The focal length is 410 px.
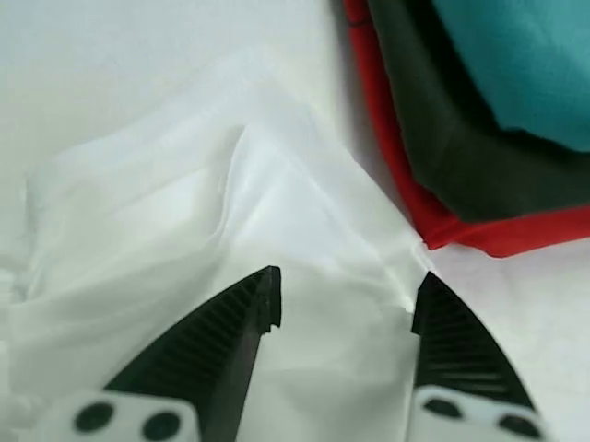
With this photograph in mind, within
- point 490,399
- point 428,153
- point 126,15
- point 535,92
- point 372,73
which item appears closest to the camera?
point 490,399

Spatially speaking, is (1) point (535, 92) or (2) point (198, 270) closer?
(1) point (535, 92)

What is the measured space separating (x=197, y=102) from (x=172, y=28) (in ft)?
0.118

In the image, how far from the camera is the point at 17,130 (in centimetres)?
17.3

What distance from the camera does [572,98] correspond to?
0.309 feet

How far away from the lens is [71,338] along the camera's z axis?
5.98 inches

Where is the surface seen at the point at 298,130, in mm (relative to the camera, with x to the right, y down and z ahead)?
(-2, -35, 162)

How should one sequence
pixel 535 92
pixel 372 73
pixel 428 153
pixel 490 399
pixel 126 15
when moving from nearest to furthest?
pixel 490 399 → pixel 535 92 → pixel 428 153 → pixel 372 73 → pixel 126 15

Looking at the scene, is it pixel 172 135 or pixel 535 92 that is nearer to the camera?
pixel 535 92

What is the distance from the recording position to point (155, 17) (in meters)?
0.176

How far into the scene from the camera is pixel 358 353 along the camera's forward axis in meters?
0.141

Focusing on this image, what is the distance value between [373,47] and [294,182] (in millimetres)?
56

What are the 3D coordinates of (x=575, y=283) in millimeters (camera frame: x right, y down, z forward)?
(93, 21, 142)

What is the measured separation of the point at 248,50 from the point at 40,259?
0.115 m

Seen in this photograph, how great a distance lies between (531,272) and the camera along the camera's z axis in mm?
144

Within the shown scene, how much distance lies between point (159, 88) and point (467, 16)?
0.388 feet

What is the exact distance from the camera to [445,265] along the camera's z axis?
0.483 ft

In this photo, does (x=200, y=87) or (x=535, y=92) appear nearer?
(x=535, y=92)

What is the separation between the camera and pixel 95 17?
0.179m

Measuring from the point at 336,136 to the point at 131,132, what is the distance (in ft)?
0.272

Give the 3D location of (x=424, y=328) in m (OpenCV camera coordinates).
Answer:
(0.029, 0.026, 0.101)

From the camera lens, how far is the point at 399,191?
145mm

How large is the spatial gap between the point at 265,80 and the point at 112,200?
3.04 inches
